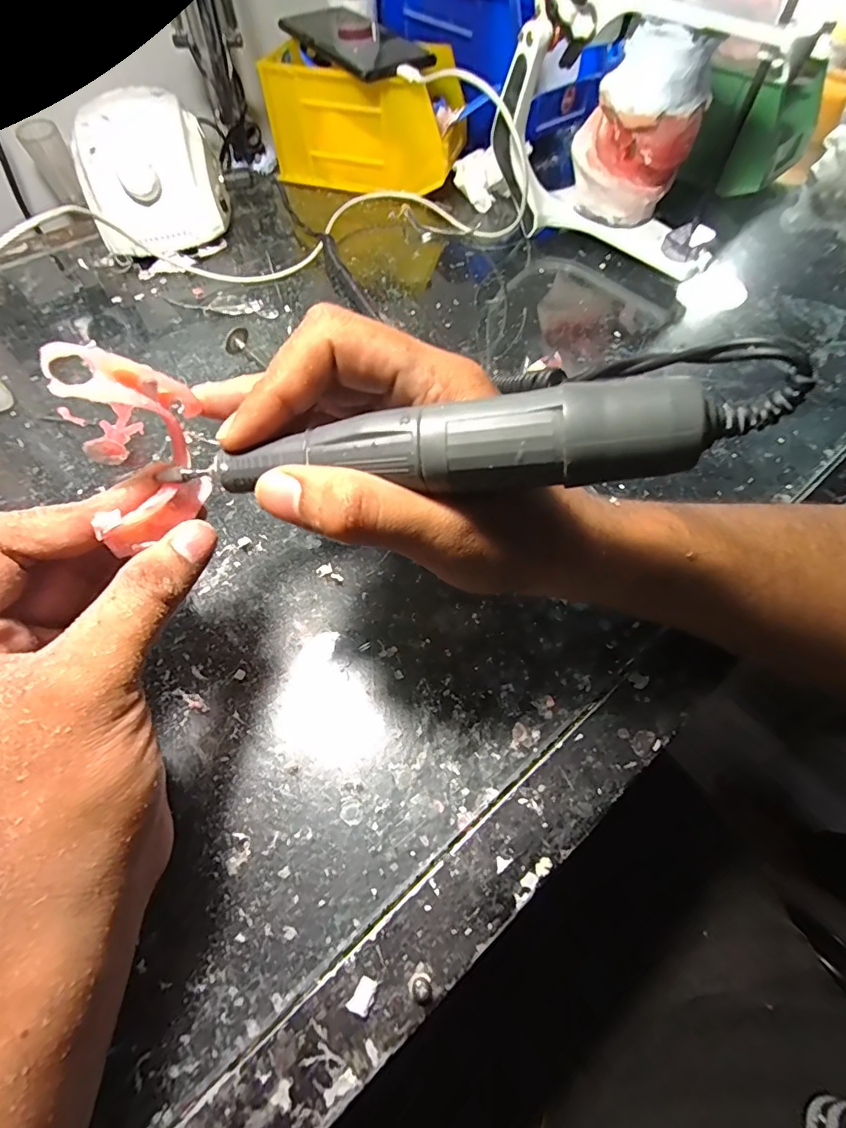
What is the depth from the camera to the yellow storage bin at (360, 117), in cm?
46.4
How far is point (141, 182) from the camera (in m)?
0.37
